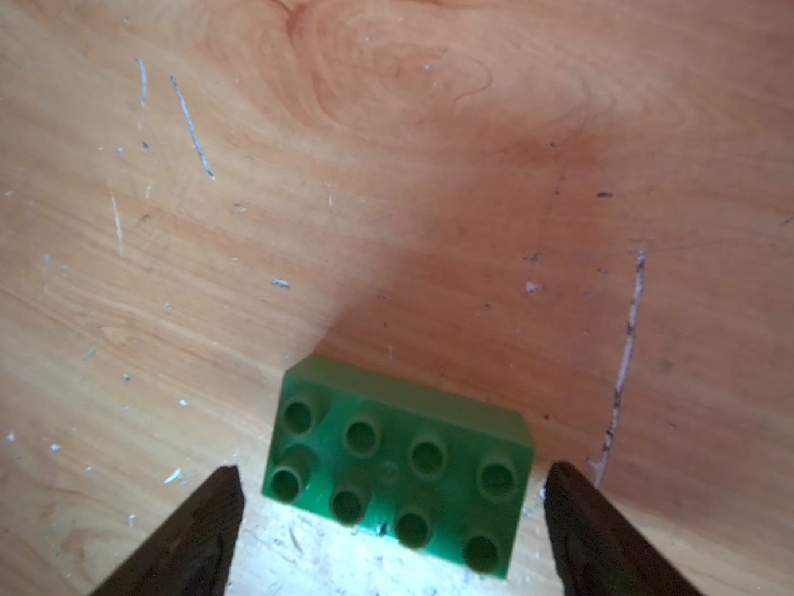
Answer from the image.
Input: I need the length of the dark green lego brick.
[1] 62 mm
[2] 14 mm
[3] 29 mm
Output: [1]
